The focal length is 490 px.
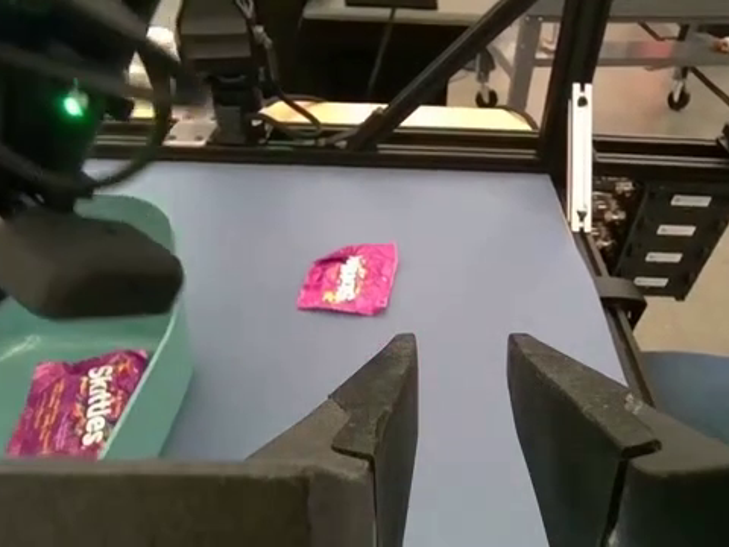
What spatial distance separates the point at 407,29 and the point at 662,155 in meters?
0.480

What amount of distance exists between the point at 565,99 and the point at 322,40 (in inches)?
20.45

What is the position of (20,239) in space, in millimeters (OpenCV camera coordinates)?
(-117, -12, 181)

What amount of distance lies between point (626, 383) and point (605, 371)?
0.016 meters

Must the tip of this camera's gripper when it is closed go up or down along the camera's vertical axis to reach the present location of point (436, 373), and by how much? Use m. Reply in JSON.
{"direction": "down", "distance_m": 0.052}

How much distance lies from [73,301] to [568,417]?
0.577ft

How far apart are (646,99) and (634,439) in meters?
3.273

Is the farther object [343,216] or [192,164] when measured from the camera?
[192,164]

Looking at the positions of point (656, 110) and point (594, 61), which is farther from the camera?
point (656, 110)

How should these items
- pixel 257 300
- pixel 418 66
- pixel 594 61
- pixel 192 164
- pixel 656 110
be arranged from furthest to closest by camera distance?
pixel 656 110 > pixel 418 66 > pixel 192 164 > pixel 594 61 > pixel 257 300

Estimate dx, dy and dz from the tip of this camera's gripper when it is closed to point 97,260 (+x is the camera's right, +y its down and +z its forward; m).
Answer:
(-0.118, -0.025, 0.081)

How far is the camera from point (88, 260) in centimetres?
18.5

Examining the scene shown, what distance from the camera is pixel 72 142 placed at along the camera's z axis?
221 millimetres

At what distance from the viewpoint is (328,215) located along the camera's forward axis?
504mm

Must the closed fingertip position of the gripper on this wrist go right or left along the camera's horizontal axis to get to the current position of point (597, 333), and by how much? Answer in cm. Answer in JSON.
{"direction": "right", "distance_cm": 16.1}

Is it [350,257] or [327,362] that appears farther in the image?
[350,257]

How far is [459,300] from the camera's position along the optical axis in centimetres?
40.6

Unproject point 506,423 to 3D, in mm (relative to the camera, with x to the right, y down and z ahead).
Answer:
(95, 100, 319)

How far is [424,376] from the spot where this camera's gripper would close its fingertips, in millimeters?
249

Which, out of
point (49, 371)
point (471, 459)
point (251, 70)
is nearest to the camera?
point (471, 459)

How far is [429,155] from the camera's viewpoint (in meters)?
0.563

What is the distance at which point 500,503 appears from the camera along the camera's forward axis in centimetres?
28.1

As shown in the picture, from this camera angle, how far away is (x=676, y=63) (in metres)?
2.293

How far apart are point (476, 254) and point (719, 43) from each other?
9.048ft

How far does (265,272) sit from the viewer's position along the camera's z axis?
1.452ft

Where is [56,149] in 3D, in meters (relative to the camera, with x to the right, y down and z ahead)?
(-0.127, -0.052, 0.219)

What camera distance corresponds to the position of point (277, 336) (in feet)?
1.267
